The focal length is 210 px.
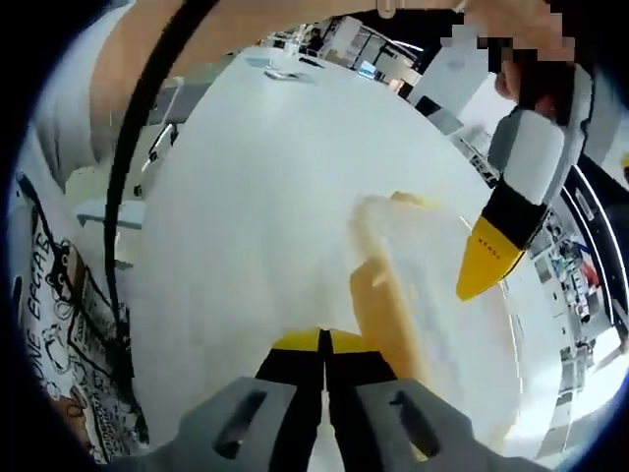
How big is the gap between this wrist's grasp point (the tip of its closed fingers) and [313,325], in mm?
22

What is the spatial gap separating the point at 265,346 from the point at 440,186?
42.6 centimetres

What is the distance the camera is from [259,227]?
0.162m

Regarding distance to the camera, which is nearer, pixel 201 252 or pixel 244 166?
pixel 201 252

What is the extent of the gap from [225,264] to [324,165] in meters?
0.168

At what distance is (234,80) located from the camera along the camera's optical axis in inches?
12.61

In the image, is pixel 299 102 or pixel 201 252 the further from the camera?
pixel 299 102

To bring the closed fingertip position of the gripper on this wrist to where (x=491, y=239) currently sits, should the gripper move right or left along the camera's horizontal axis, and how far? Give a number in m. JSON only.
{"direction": "right", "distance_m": 0.057}

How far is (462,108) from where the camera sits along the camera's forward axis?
1.817 m

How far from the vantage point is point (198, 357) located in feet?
0.306

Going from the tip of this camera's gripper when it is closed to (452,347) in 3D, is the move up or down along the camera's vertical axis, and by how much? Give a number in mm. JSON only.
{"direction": "down", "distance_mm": 60}

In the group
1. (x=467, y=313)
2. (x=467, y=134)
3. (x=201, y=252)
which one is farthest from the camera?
(x=467, y=134)

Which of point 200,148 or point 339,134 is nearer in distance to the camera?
point 200,148

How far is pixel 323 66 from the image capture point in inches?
30.39

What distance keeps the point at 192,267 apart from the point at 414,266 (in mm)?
205

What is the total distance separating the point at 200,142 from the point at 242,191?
0.096 metres

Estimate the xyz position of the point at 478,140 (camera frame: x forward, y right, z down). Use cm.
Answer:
(184.3, 188.7, -122.4)

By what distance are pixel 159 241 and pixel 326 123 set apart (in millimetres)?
313

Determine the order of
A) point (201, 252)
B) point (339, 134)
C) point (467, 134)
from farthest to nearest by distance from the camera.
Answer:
point (467, 134) > point (339, 134) > point (201, 252)

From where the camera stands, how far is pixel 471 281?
82mm

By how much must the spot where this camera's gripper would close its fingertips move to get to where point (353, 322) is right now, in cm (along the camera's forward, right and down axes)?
(2.0, 0.9, 0.8)

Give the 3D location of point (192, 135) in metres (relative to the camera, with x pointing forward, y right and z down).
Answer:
(0.187, -0.160, -0.124)

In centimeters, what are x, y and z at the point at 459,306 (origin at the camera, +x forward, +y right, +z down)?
(20.6, 16.3, 8.2)

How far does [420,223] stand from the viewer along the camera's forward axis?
0.862ft

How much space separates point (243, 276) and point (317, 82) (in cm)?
61.8

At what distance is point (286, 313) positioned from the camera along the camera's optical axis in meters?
0.133

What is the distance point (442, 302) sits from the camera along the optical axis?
19.7 centimetres
